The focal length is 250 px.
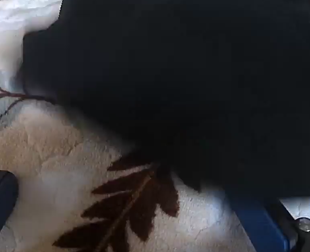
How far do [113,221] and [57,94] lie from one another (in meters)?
0.073

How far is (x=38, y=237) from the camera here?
0.088 metres

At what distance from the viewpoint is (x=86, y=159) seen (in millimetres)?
110

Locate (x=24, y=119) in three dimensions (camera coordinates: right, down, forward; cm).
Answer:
(-6.8, -0.3, 11.7)

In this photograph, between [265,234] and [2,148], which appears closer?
[265,234]

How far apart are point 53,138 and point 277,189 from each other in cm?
10.8

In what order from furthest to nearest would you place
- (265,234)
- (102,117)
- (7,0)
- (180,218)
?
(7,0)
(102,117)
(180,218)
(265,234)

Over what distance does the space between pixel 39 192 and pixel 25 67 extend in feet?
0.262

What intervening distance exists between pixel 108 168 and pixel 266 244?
0.074 m

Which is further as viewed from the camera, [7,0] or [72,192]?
[7,0]

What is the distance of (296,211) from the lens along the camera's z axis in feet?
0.336

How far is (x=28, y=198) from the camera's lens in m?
0.096

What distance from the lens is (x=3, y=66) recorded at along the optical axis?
0.442 ft

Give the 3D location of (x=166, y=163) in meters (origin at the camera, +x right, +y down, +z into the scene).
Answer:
(0.006, 0.017, 0.113)

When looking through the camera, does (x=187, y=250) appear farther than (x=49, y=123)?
No

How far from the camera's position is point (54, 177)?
0.103m

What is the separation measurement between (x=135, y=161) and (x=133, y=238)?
1.38 inches

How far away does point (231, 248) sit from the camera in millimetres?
94

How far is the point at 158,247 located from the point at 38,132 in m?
0.078

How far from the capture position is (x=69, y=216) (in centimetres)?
9.5

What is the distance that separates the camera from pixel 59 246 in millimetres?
88

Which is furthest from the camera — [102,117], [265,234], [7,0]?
[7,0]

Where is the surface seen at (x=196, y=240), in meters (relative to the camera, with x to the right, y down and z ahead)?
(0.019, 0.048, 0.096)
